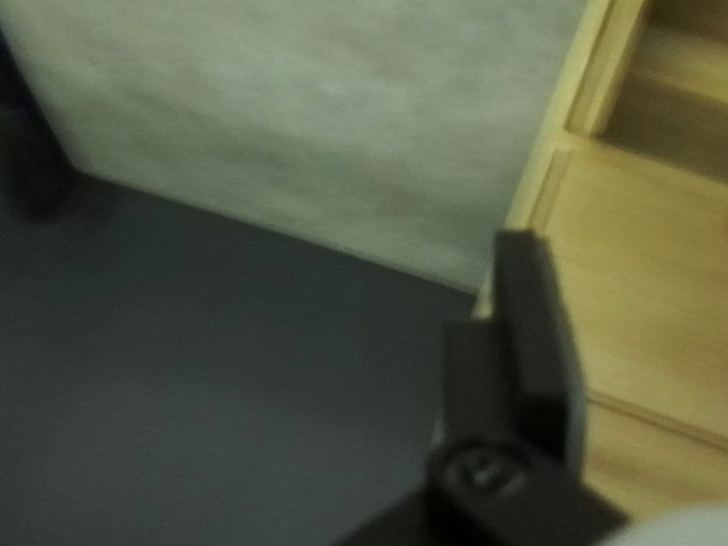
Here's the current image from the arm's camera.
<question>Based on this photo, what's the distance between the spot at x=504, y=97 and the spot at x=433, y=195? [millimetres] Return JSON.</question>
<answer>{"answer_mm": 100}</answer>
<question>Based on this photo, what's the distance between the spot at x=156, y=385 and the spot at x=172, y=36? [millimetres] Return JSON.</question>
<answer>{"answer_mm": 224}</answer>
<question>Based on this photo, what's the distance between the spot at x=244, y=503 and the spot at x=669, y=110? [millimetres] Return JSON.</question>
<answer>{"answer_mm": 338}</answer>
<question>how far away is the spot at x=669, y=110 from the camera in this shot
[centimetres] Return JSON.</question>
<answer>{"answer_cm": 38.1}</answer>
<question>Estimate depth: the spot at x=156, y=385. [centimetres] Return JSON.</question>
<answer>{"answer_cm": 63.5}</answer>
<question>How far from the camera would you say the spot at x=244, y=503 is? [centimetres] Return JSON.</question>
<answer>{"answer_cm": 60.3}</answer>
